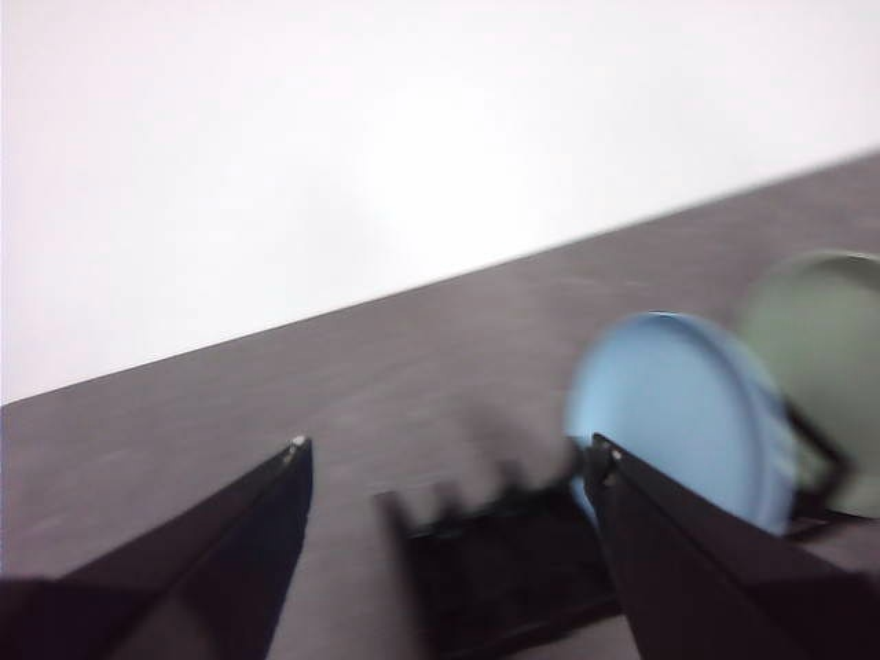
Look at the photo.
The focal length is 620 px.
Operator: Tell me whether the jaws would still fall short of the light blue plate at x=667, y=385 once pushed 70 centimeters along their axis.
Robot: no
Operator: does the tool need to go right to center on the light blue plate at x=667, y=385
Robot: yes
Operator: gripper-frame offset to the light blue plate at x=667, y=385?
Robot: 17.3 centimeters to the right, 14.6 centimeters down, 35.0 centimeters forward
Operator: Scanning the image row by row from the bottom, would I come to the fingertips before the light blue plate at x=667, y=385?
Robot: yes
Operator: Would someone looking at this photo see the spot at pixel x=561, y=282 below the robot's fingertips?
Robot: no
